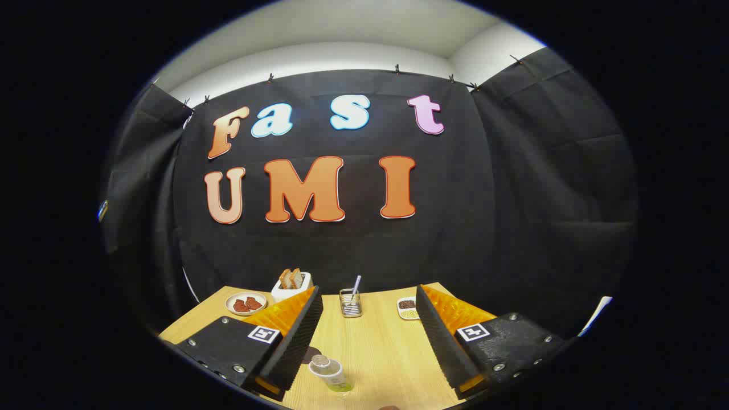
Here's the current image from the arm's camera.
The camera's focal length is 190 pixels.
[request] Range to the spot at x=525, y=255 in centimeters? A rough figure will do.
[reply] 64
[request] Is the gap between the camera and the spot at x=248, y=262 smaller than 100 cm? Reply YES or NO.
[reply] YES
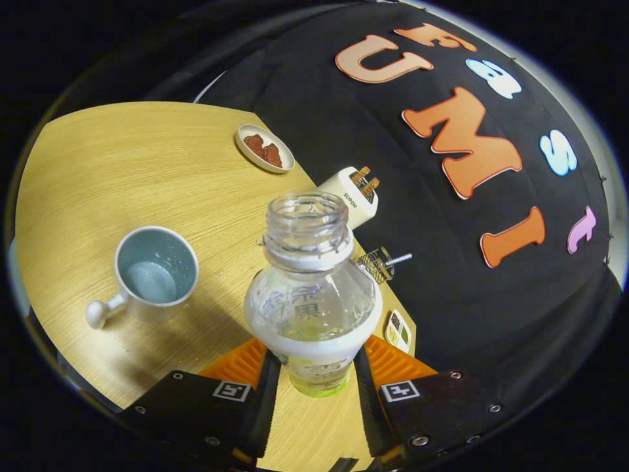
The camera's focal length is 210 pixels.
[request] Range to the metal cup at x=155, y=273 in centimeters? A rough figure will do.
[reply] 18
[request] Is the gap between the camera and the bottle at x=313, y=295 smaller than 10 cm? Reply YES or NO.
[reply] YES
